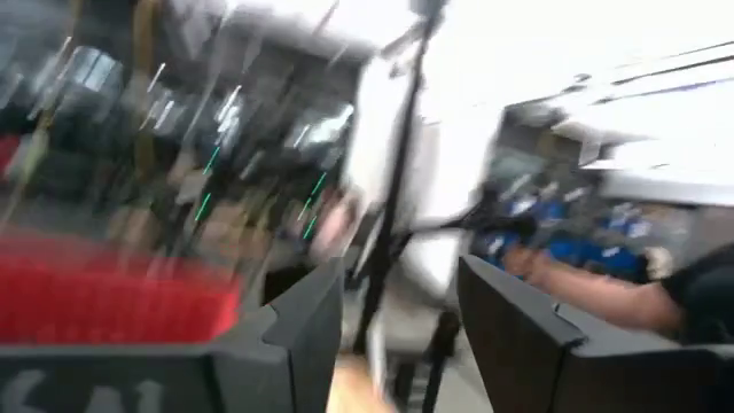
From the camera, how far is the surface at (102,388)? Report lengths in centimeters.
3.5 cm
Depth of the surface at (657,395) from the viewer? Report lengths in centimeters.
4.1 cm
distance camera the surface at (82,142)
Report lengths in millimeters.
3233 mm
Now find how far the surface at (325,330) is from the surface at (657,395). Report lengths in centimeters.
5.8 cm
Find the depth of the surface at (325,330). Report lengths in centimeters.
8.0 cm
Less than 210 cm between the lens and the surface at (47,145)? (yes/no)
No
